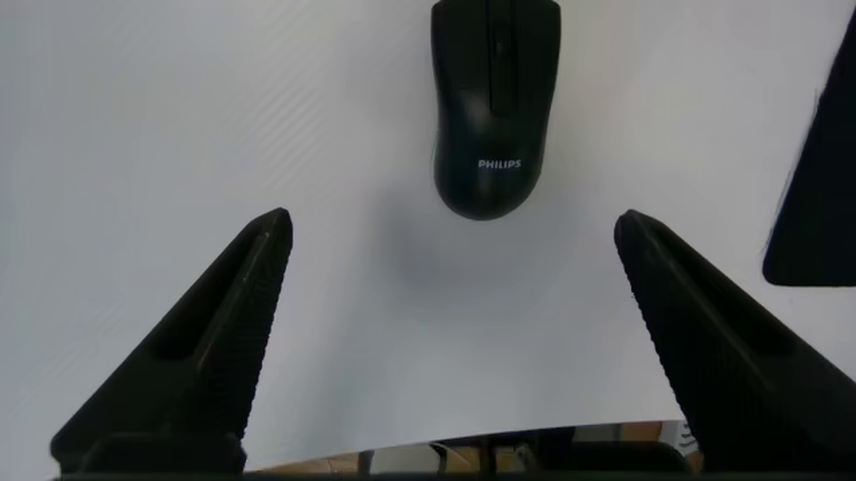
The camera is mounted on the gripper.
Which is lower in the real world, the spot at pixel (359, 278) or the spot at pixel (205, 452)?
spot at pixel (359, 278)
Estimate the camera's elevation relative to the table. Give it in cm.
23.0
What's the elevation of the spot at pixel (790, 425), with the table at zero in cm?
18.4
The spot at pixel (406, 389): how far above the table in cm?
0.0
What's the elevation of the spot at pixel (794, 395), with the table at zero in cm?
18.0
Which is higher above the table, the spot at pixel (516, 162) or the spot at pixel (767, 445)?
spot at pixel (767, 445)
